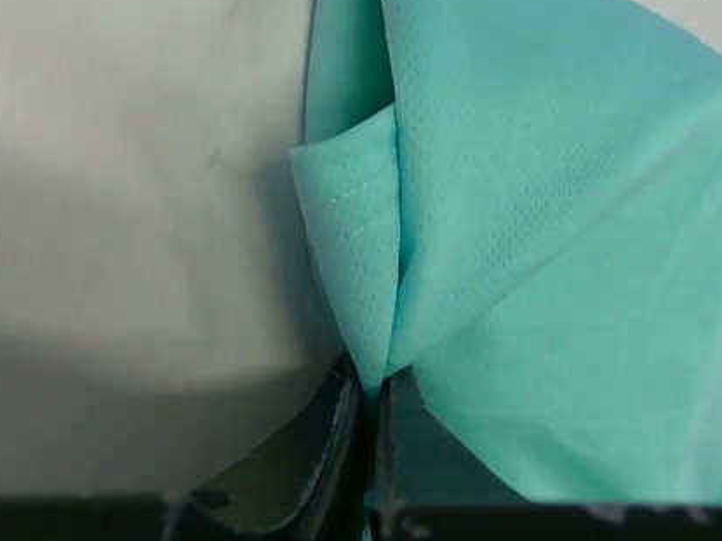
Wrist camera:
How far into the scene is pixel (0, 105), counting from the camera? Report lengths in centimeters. About 10.3 cm.
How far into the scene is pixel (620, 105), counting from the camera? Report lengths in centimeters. About 15.3 cm.
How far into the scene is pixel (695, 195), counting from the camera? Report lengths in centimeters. About 17.7 cm.
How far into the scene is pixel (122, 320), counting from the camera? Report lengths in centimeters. About 11.9 cm.
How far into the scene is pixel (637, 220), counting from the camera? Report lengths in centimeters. About 17.0 cm.
